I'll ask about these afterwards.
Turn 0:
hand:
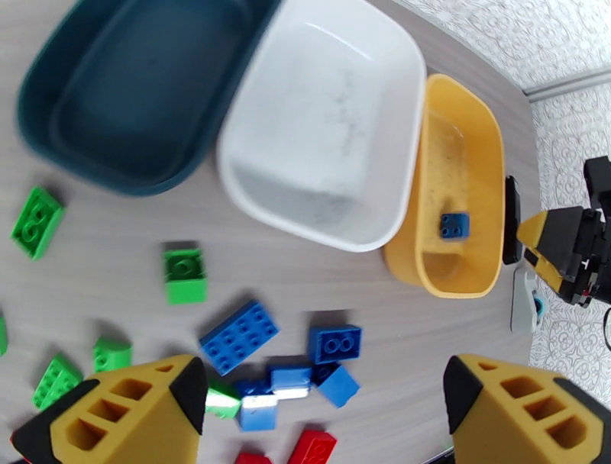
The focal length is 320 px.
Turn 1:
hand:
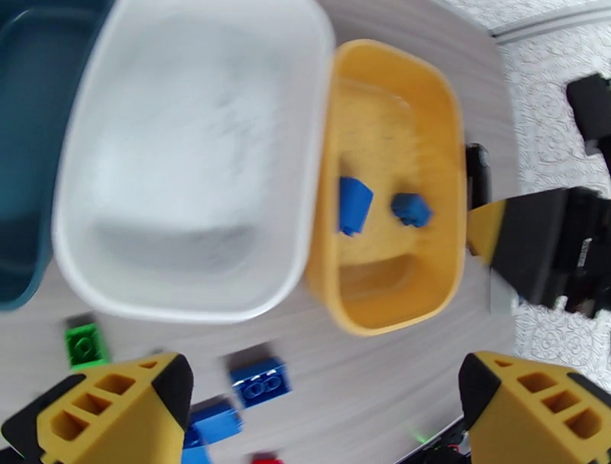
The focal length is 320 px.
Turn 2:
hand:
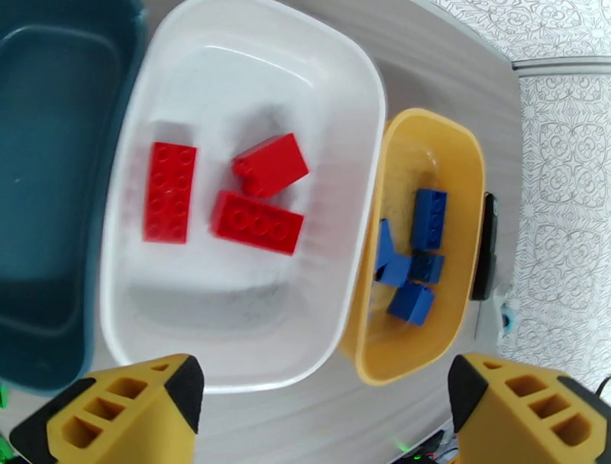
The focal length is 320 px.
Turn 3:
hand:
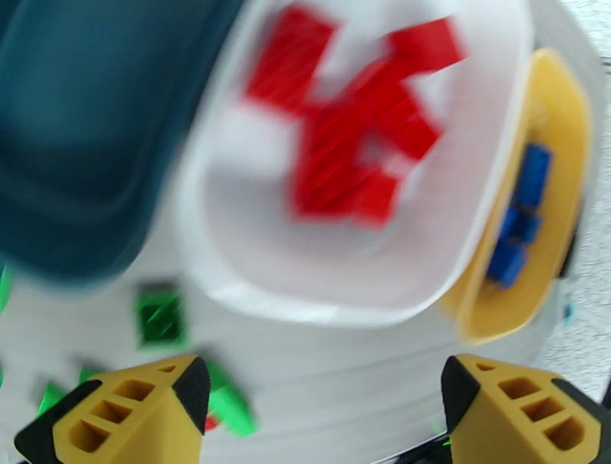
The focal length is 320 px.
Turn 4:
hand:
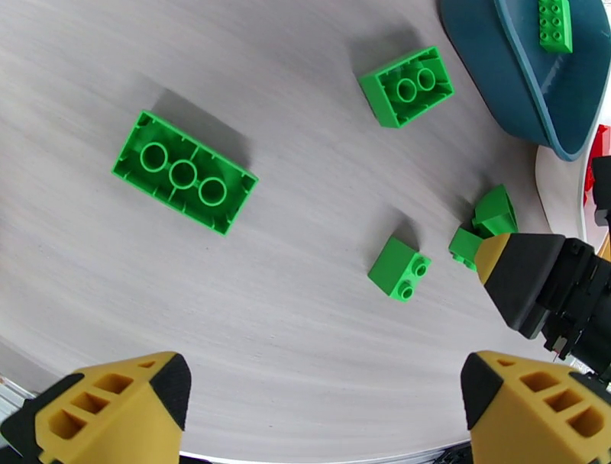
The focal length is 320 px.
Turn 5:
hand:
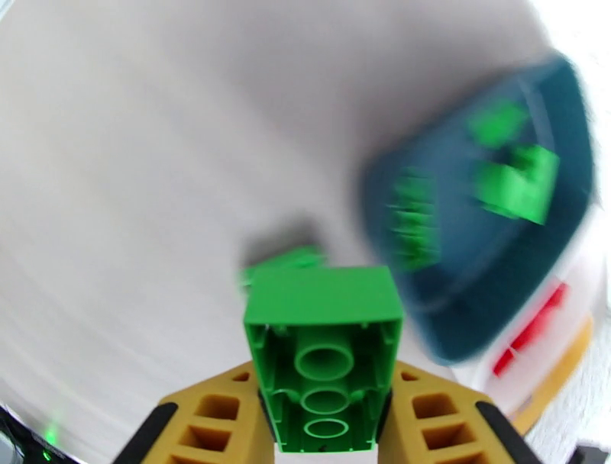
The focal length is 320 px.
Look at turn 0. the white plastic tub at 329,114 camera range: 312 millimetres.
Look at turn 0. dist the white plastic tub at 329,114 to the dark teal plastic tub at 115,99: 209 millimetres.
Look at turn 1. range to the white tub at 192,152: 228 millimetres.
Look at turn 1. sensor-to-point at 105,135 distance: 190 millimetres.
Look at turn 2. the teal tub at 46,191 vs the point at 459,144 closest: The teal tub at 46,191.
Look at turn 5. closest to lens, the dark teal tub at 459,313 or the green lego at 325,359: The green lego.
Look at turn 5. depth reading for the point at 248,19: 155 millimetres.
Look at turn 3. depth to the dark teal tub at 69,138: 126 millimetres.
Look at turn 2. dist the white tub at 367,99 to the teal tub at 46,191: 230 millimetres.
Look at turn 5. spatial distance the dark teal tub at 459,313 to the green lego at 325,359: 210 millimetres.
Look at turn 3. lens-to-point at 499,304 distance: 292 millimetres.
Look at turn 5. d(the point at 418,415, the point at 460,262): 205 millimetres.
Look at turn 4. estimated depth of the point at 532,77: 129 millimetres.
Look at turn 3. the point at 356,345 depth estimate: 256 millimetres.
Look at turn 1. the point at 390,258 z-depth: 337 millimetres.
